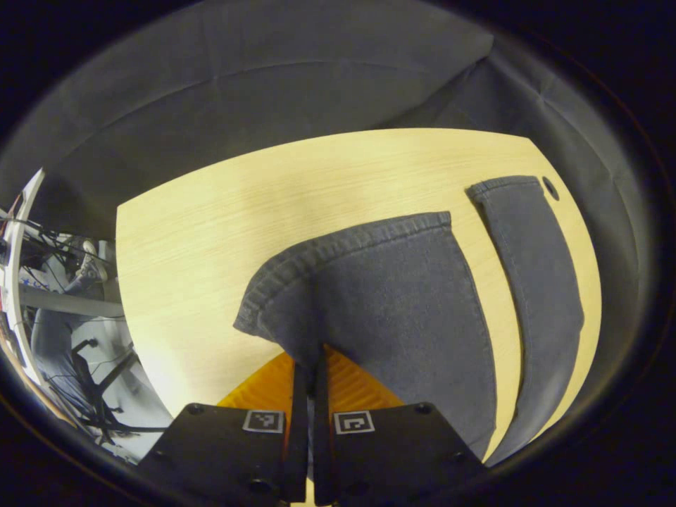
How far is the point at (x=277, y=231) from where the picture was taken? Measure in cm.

The depth is 18.2 cm.

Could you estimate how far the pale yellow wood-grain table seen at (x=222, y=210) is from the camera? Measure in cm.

The pale yellow wood-grain table seen at (x=222, y=210) sits about 17.6 cm away.

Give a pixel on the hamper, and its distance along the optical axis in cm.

I don't see any hamper in this image.

